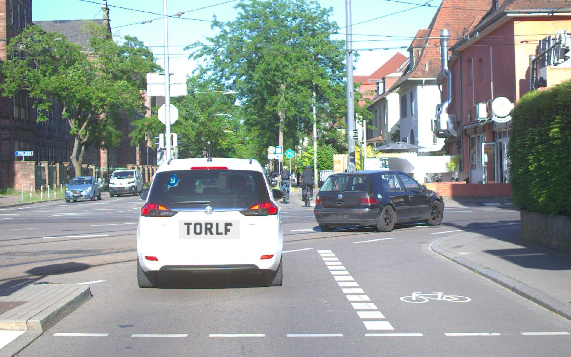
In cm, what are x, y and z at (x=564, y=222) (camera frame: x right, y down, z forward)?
(440, 74, 1600)

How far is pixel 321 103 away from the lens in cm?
7763

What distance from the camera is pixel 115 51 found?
77.4m

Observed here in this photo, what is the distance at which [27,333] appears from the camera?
9082mm

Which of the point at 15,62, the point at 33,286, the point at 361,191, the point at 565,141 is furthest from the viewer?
the point at 15,62

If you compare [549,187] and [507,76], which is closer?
[549,187]

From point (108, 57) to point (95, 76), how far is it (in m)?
1.79

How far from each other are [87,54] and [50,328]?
72722 millimetres

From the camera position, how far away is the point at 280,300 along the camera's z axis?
11737 millimetres

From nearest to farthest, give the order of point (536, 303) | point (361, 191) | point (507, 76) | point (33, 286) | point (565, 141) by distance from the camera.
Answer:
point (536, 303) → point (33, 286) → point (565, 141) → point (361, 191) → point (507, 76)

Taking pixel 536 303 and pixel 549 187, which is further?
pixel 549 187

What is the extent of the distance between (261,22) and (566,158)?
6481 cm

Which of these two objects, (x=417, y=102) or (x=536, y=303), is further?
(x=417, y=102)

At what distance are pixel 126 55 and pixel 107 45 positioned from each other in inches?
80.3

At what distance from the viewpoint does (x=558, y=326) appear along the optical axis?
9737 millimetres

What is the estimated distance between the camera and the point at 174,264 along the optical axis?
11.7m

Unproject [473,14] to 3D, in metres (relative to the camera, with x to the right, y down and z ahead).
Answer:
(13.30, -11.19, 71.62)

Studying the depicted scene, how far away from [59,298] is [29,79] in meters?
69.0

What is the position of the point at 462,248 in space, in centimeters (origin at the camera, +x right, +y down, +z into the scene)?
(312, 128, 1778)

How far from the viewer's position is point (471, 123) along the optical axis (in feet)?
173

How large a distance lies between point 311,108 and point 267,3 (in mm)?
8825

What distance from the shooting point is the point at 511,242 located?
59.5 feet

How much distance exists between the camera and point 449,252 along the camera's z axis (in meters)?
17.4
